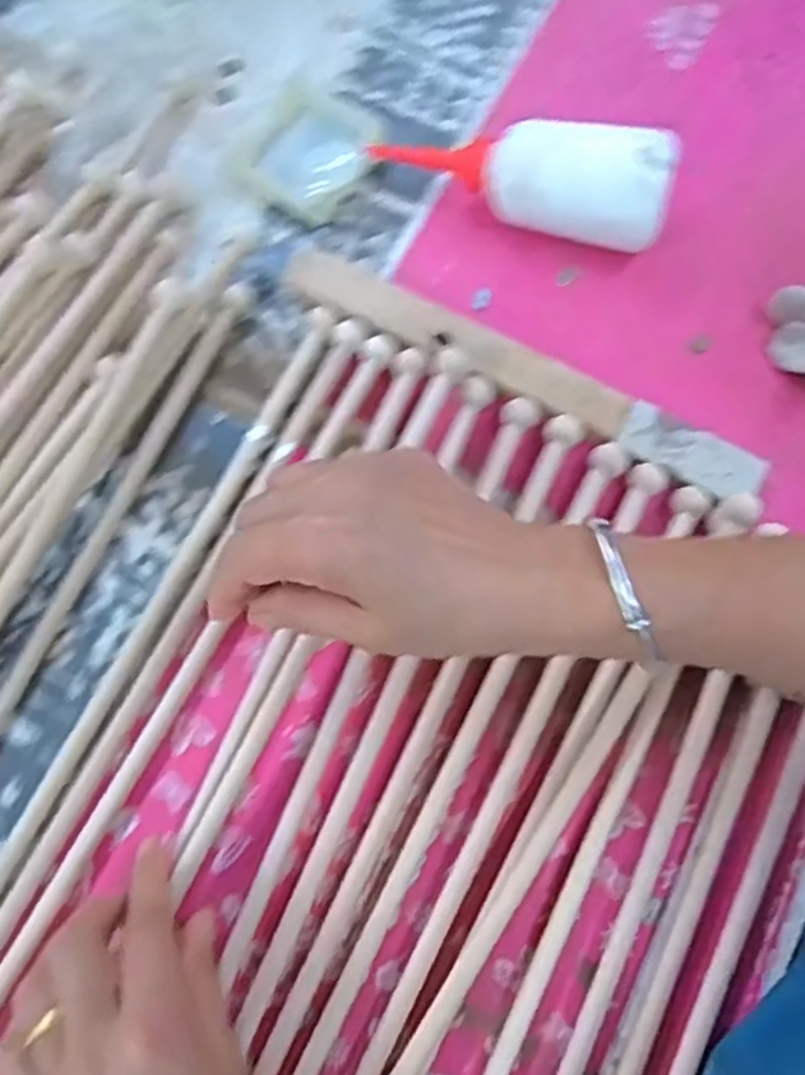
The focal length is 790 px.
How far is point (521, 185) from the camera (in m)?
0.440
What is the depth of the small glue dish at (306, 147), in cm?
49.5
